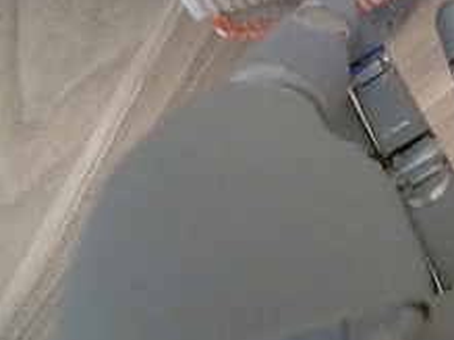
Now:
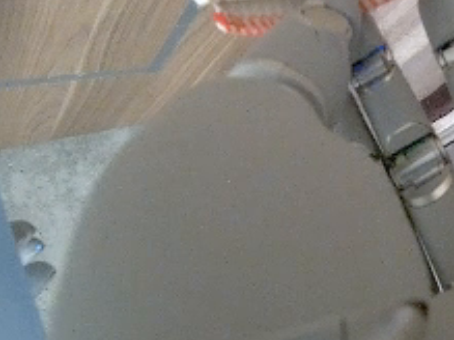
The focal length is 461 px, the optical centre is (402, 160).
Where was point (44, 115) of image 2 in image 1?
out of view
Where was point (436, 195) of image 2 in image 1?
moved
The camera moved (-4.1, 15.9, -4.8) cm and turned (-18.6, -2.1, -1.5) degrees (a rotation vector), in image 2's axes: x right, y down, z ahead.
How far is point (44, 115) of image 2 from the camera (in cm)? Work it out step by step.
In image 1: out of view, so can't triangulate
Depth by eye ≈ 61.8 cm
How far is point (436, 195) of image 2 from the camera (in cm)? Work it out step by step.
In image 1: it moved, so can't triangulate
Depth by eye ≈ 12.5 cm
